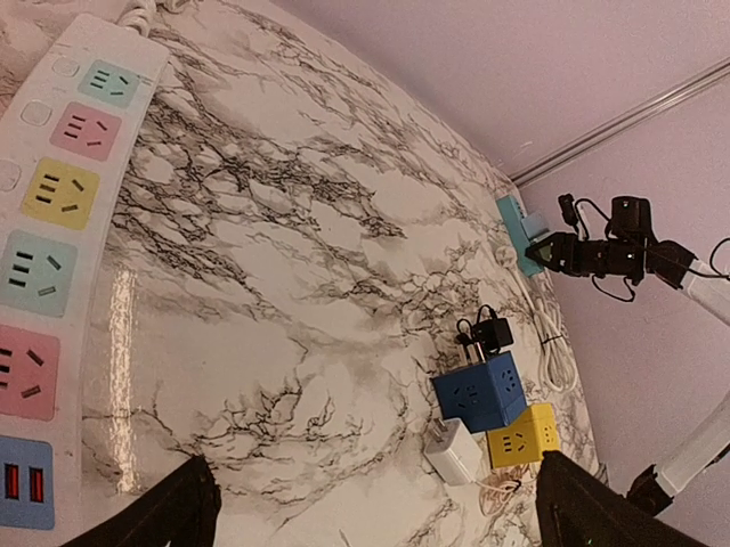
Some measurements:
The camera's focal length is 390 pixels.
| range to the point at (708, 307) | 42.0 cm |
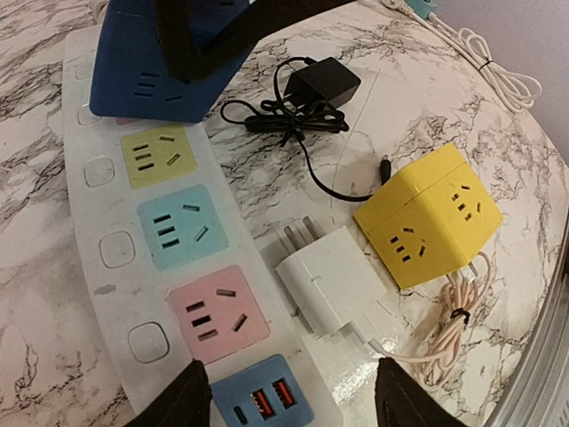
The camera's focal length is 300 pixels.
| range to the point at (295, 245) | 17.0 cm |
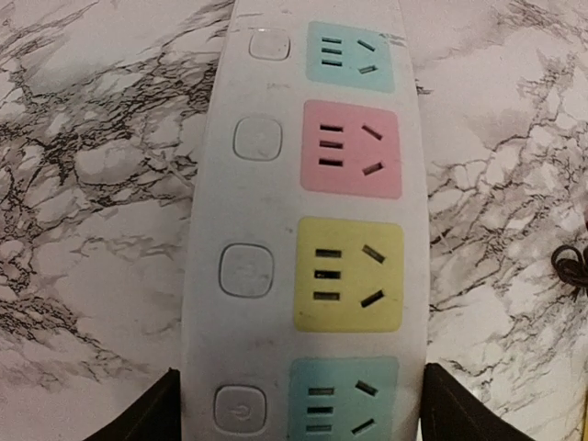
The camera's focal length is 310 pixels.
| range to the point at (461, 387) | 7.4 cm |
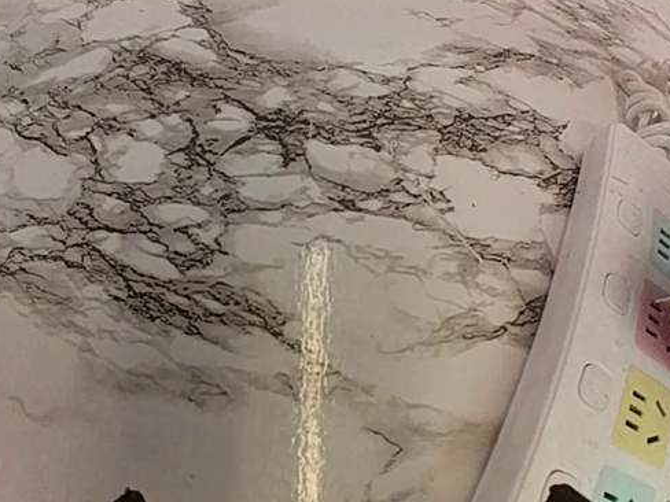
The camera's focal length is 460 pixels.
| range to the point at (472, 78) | 23.6 cm |
